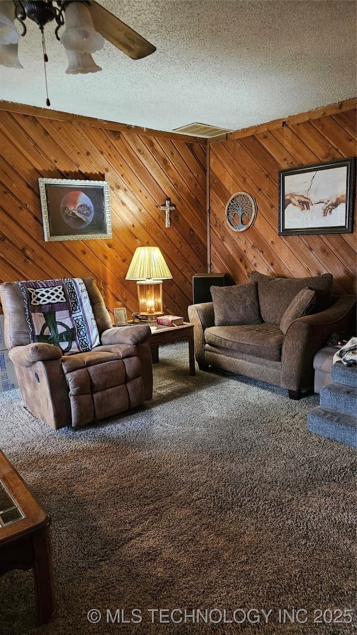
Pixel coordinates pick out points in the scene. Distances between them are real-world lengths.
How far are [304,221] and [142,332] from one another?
7.21ft

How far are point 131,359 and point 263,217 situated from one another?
2510 mm

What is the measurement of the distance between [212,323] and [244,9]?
2.66m

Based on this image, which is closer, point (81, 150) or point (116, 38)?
point (116, 38)

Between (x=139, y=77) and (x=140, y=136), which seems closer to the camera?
(x=139, y=77)

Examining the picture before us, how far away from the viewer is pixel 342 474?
233cm

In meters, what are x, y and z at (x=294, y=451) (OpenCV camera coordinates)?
(0.71, 0.83, 2.59)

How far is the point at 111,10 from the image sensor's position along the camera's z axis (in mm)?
2162

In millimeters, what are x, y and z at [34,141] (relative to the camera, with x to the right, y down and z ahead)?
(-1340, -1641, 3924)

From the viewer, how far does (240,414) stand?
10.4 ft

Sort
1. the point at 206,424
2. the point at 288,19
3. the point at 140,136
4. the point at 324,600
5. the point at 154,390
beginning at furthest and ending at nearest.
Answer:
the point at 140,136 → the point at 154,390 → the point at 206,424 → the point at 288,19 → the point at 324,600

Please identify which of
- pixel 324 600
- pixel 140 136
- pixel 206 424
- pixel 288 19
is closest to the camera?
pixel 324 600

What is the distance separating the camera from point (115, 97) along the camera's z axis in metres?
3.56

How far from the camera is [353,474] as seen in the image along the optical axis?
2.33 m

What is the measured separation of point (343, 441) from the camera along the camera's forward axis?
8.75 feet

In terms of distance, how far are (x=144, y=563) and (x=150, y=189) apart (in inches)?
156

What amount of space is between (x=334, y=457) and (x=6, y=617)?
1851 mm

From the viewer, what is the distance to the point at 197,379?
157 inches

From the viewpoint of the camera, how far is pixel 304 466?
2.43 metres

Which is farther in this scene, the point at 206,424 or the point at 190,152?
the point at 190,152

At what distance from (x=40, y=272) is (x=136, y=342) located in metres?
1.45

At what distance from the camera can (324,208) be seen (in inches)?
163

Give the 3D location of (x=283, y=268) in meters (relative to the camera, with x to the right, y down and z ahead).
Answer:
(1.16, -0.55, 4.66)
